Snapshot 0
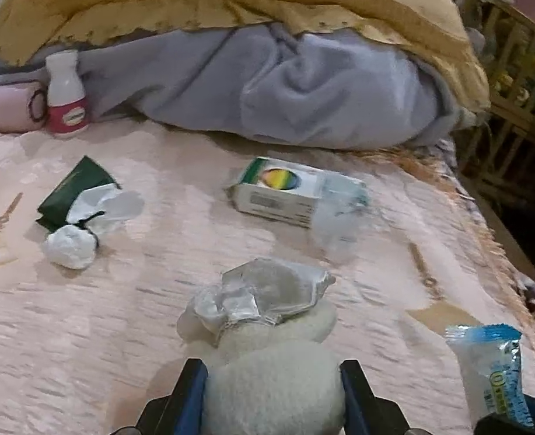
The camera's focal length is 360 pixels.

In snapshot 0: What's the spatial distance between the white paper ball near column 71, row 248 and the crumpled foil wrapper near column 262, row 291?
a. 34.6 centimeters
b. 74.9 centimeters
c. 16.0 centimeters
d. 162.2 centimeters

c. 16.0 centimeters

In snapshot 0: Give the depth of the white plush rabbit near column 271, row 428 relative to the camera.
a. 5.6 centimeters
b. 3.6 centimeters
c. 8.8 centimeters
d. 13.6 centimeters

c. 8.8 centimeters

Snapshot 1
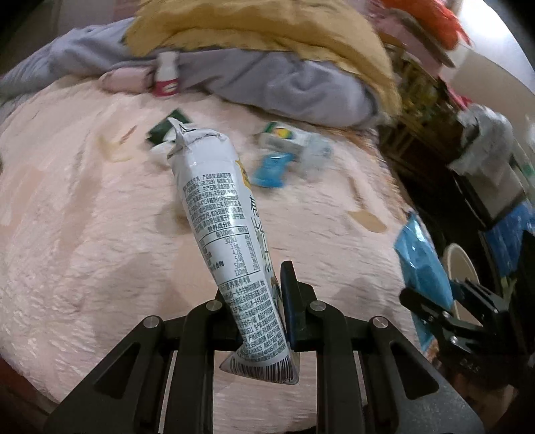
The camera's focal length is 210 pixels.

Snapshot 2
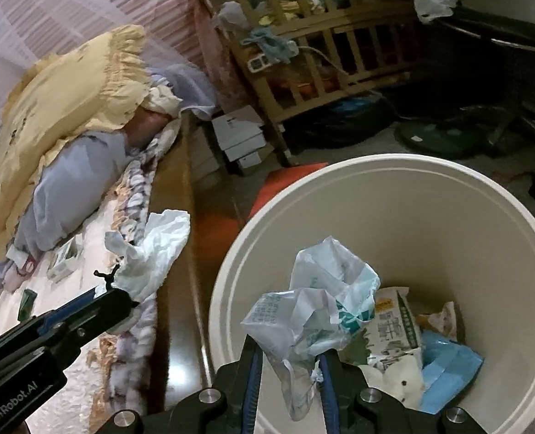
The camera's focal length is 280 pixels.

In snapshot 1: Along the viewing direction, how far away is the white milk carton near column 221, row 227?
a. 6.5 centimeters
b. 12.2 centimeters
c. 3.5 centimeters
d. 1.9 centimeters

a. 6.5 centimeters

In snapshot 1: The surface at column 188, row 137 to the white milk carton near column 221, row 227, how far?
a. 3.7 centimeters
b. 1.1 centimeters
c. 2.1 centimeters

a. 3.7 centimeters

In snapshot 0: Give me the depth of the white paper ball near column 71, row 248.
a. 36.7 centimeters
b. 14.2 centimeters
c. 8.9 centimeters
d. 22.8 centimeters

d. 22.8 centimeters

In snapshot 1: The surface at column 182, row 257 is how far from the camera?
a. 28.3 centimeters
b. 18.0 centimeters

b. 18.0 centimeters

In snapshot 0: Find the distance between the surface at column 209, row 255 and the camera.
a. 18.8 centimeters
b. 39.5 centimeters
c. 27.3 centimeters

c. 27.3 centimeters

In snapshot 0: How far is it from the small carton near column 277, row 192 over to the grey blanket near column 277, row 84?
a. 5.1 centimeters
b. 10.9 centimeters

b. 10.9 centimeters

